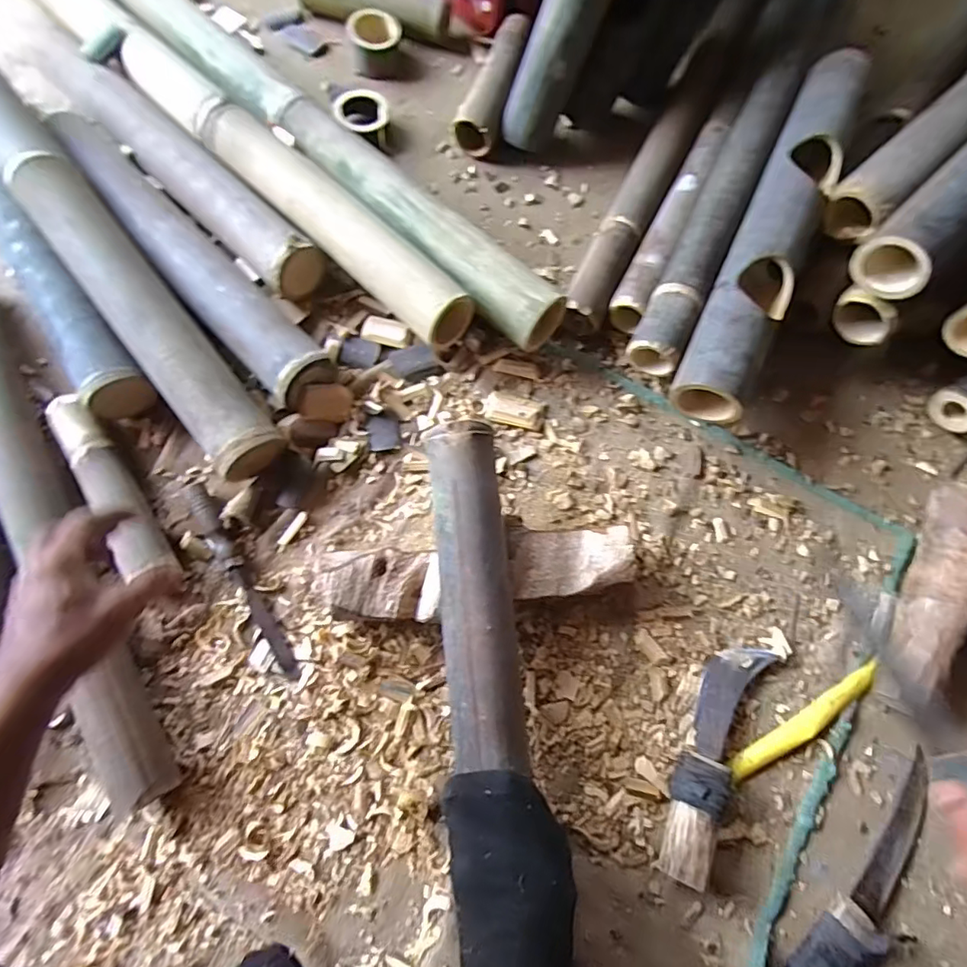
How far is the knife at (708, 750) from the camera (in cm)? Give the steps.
Edges: (751, 647), (670, 878)
True size across the view ≈ 25.2 cm
Size in the image = √((751 − 670)² + (878 − 647)²) = 245 px
Focal length ≈ 530 px
Depth = focal length × true size ÷ size in the image = 530 × 25.2 ÷ 245 = 54.5 cm
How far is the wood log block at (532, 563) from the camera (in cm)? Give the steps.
Edges: (316, 595), (636, 553)
True size across the view ≈ 34.7 cm
Size in the image = √((636 − 316)² + (595 − 553)²) = 323 px
Depth = focal length × true size ÷ size in the image = 530 × 34.7 ÷ 323 = 56.9 cm
